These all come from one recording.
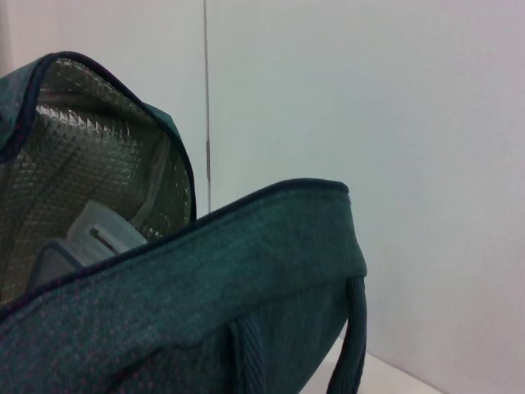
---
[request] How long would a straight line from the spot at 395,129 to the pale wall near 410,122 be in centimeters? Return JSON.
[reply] {"estimate_cm": 1.3}
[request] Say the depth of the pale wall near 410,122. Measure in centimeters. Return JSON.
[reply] {"estimate_cm": 35.3}
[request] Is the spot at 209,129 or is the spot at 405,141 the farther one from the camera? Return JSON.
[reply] {"estimate": "spot at 209,129"}
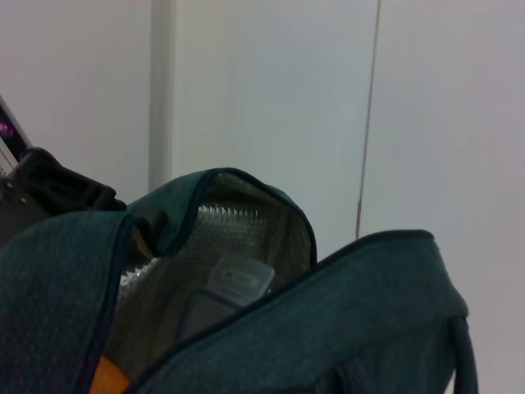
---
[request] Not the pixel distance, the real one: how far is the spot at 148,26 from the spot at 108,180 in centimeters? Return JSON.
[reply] {"estimate_cm": 39.6}
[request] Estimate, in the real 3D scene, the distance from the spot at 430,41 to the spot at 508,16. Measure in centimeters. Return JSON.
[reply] {"estimate_cm": 8.3}
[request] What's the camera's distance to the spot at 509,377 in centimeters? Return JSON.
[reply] {"estimate_cm": 43.9}
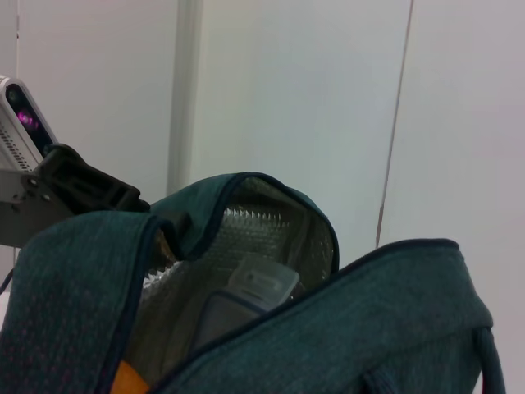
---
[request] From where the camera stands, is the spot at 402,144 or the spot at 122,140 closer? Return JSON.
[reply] {"estimate": "spot at 402,144"}
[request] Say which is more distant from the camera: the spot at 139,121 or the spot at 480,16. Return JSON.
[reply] {"estimate": "spot at 139,121"}
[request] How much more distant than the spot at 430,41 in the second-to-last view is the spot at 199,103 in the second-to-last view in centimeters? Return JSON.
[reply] {"estimate_cm": 51.3}
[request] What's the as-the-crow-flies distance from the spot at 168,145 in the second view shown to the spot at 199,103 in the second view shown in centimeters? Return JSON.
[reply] {"estimate_cm": 21.2}
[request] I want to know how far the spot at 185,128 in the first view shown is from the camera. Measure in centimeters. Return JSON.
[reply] {"estimate_cm": 55.2}
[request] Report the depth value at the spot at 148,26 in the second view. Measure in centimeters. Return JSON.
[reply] {"estimate_cm": 121.7}
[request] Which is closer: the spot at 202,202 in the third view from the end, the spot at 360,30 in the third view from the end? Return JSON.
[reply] {"estimate": "spot at 360,30 in the third view from the end"}
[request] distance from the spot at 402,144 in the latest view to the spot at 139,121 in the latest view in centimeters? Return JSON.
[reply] {"estimate_cm": 85.7}
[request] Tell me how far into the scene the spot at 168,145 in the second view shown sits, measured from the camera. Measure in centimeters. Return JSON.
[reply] {"estimate_cm": 118.5}
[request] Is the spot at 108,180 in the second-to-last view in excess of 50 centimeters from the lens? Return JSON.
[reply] {"estimate": true}
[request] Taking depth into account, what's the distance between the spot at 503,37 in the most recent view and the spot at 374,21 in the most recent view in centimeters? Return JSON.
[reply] {"estimate_cm": 18.0}
